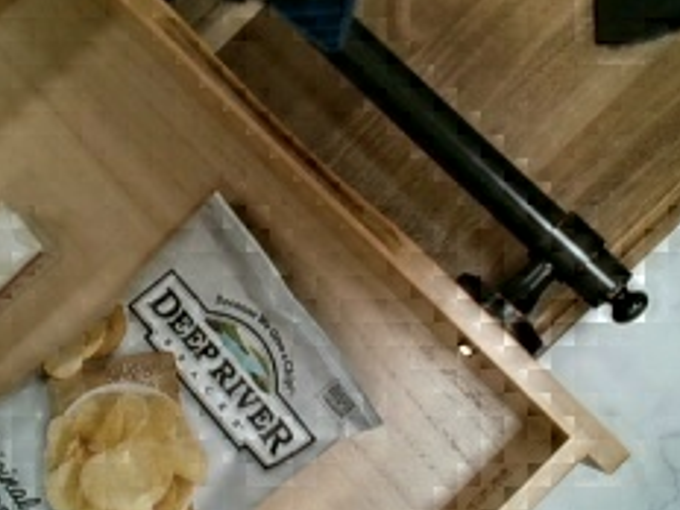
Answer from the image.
Question: From this vantage point, how far off is the chip bag located at (165, 400)? Answer in m. Roughly is fine. Digits only.
Answer: 0.39

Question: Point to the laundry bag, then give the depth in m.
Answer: Laundry bag not visible

Question: The drawer located at (101, 115) closer than 0.32 metres to the lens? True or false?
Answer: False

